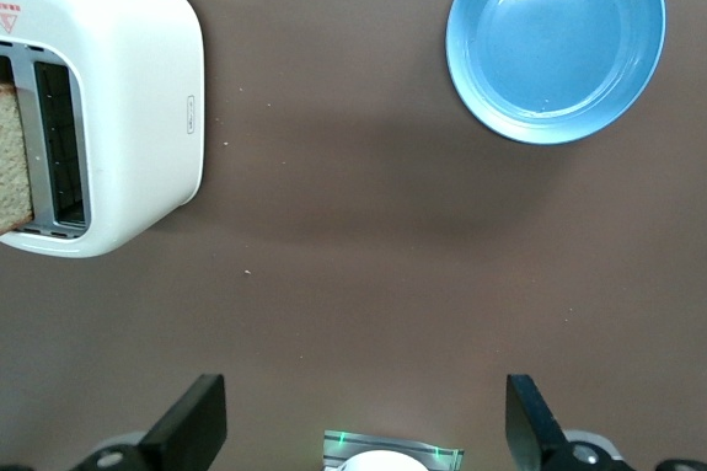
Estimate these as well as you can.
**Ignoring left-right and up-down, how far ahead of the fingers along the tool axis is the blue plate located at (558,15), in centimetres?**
30.5

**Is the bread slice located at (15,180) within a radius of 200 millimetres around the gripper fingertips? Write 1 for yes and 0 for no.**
0

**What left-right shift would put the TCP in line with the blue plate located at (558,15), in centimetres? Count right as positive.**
16.2

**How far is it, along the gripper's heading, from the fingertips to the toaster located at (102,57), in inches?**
7.3

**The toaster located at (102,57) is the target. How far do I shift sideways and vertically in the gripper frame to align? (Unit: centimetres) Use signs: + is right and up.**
[-20.0, 15.1]

